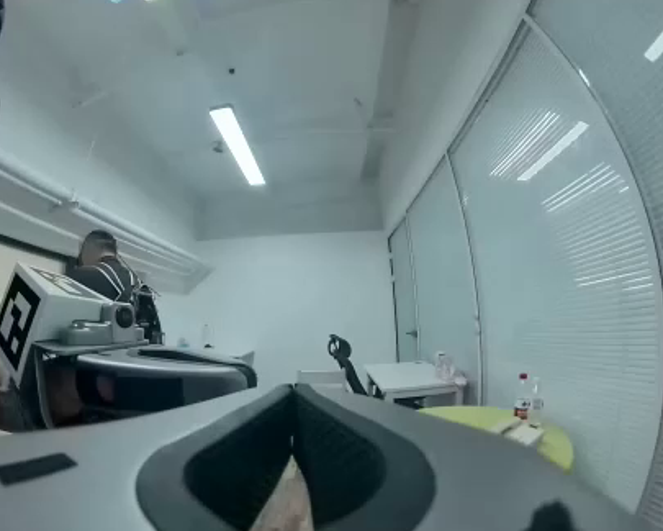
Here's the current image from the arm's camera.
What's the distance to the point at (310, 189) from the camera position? 3947 mm from the camera.
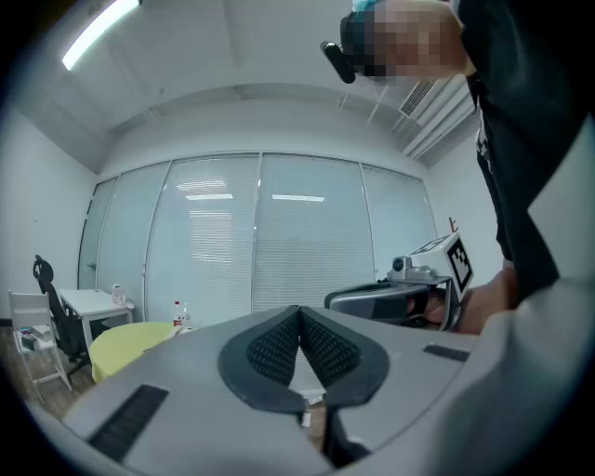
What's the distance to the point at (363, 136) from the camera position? 1616 mm from the camera.
